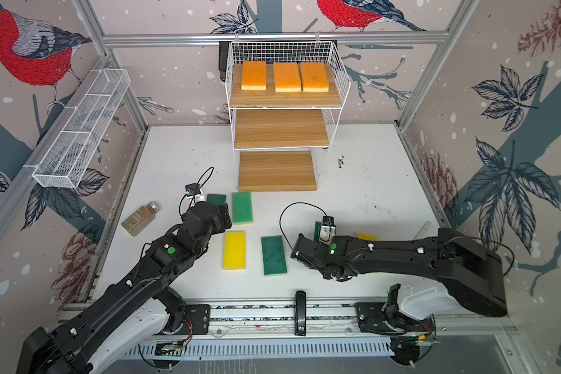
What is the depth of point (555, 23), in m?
0.599
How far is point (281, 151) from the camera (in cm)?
114.5
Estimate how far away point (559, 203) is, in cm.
59.8
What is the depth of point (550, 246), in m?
0.616
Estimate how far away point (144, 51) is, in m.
1.014
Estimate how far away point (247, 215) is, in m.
0.935
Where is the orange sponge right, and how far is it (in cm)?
(314, 78), 74.7 cm
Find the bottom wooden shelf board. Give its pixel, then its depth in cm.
(259, 171), 106.0 cm
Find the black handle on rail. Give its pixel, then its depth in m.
(300, 298), 0.750 m
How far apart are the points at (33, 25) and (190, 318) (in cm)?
87.2
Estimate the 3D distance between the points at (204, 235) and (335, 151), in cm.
70.6
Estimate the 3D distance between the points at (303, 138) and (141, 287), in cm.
57.3
